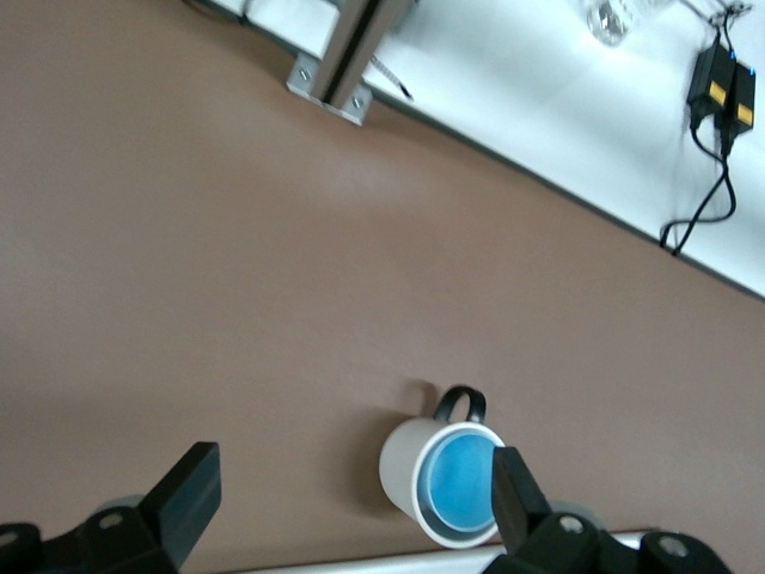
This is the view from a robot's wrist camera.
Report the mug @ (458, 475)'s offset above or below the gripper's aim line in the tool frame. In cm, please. Down: 12.0 cm.
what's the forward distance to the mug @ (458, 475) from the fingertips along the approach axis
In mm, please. Approximately 233 mm.
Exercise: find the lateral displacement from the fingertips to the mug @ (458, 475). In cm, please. Right: 7.3 cm.
